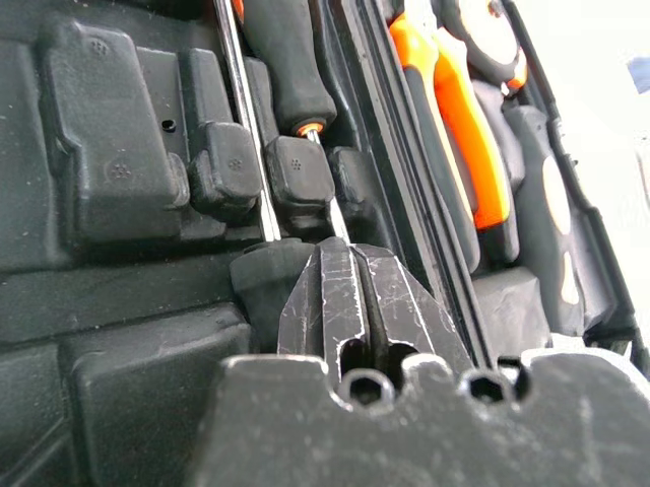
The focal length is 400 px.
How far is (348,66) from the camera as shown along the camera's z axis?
5.61 inches

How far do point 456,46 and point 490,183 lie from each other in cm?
6.2

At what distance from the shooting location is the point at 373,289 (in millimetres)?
76

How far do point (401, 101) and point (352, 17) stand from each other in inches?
1.40

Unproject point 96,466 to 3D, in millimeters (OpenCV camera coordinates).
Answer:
(-39, 39, 69)

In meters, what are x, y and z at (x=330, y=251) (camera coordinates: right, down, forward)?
(0.003, 0.002, 0.090)

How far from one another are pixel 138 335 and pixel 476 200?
0.452 feet

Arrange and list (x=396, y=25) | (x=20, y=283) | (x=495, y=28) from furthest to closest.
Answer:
(x=495, y=28)
(x=396, y=25)
(x=20, y=283)

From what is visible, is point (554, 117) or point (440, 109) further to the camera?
point (554, 117)

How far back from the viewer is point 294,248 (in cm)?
10.2

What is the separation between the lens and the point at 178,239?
0.093m

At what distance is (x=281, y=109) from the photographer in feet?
0.399

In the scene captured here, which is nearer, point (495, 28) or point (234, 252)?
point (234, 252)

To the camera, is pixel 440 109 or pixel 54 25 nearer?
pixel 54 25

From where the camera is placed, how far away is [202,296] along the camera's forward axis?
9.7 centimetres

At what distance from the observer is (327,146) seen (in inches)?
5.44

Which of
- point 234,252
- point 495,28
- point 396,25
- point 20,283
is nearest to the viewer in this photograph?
point 20,283

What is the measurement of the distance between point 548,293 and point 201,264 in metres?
0.147

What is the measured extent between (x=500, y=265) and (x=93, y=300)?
15.1 cm

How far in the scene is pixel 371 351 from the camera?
0.067 metres

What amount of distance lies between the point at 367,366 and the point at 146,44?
10.3cm

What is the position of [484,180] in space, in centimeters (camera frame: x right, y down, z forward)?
(6.9, -2.6, 16.6)

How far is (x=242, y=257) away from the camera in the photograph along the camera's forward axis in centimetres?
10.3
